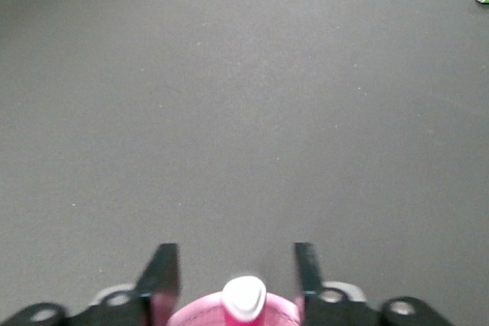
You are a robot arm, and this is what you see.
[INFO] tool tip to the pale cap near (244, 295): 0.006 m
